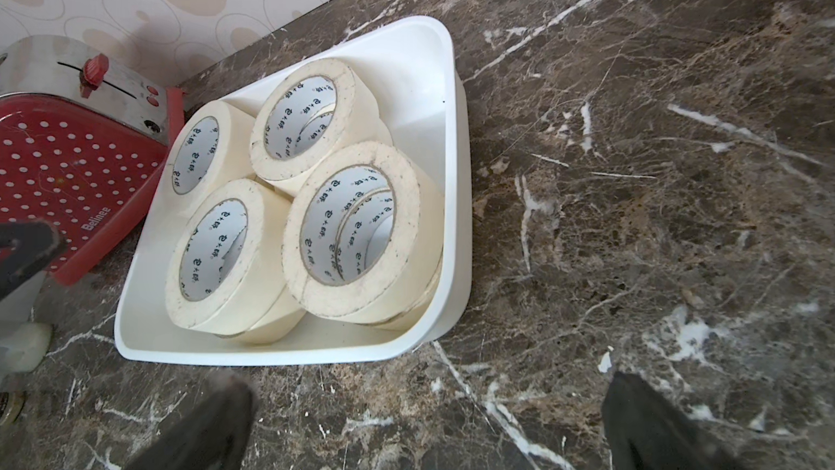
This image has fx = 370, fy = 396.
**Pushing it toward the image centre, which direction does the tape near (225,282) go: right or left?
[a] right
[b] left**
[a] right

**If you stood where the camera is, facing the same way, which way, left or right, would you turn your head to look straight at the roll near (287,143)?
[a] right
[b] left**
[b] left

**Which side of the photo, top or bottom, should a crop start from so that the roll near (287,143) disappears before the tape near (225,282)?
[a] top
[b] bottom**
[a] top

